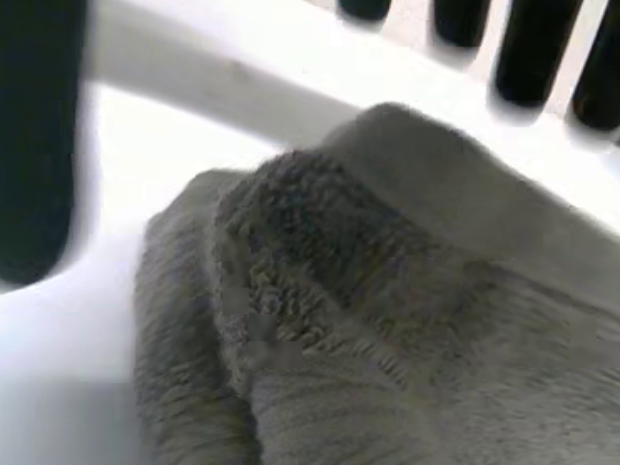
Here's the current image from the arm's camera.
How much farther point <580, 45> is than point <597, 206> from the camera: twenty-two centimetres.
Comparing point <365, 62> with point <146, 184>, the nearer to the camera is point <146, 184>.
Weighing point <587, 189> against point <296, 44> for camera distance, the nearer is point <296, 44>.
Point <371, 82> appears at a camera distance of forty-six centimetres.
Point <371, 82> lies at a distance from point <597, 206> of about twenty centimetres.
